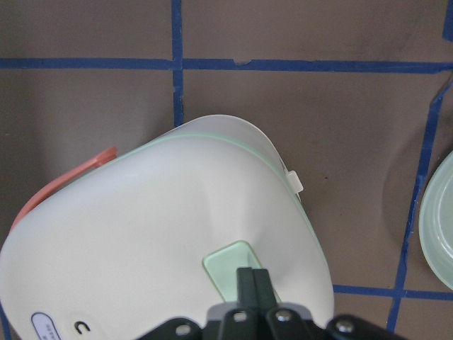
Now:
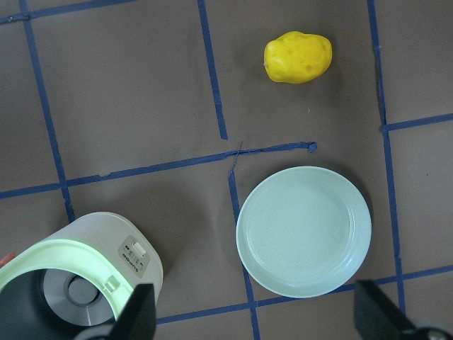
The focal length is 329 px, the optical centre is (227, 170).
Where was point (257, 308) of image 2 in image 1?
[403, 299]
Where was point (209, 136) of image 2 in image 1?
[424, 29]
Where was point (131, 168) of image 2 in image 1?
[284, 58]
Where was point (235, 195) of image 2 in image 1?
[431, 134]
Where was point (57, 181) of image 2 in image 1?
[170, 58]
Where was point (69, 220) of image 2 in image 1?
[174, 120]
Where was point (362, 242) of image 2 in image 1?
out of view
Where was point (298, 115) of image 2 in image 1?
out of view
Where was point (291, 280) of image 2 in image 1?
out of view
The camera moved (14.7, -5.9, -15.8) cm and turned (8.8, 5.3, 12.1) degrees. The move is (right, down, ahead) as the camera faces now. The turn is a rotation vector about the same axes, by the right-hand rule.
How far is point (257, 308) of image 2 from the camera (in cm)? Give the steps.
Same point in image 1: (403, 299)
Lens distortion: small
Corrected for the turn = (403, 299) rotated by (-8.8, -5.3, -12.1) degrees = (404, 314)
Shift in x = 404 − 257 = 147 px
Pixels from centre = 404 − 227 = 177 px
Depth = (focal length × move right − pixels from centre × move ahead) / shift = (329 × 14.7 − 177 × (-15.8)) / 147 = (4836.3 − (-2796.6)) / 147 = 7632.9 / 147 = 51.9 cm
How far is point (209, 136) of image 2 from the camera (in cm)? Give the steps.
Same point in image 1: (424, 29)
Lens distortion: small
Corrected for the turn = (424, 29) rotated by (-8.8, -5.3, -12.1) degrees = (350, 59)
Shift in x = 350 − 209 = 141 px
Pixels from centre = 350 − 227 = 123 px
Depth = (focal length × move right − pixels from centre × move ahead) / shift = (329 × 14.7 − 123 × (-15.8)) / 141 = (4836.3 − (-1943.4)) / 141 = 6779.7 / 141 = 48.1 cm
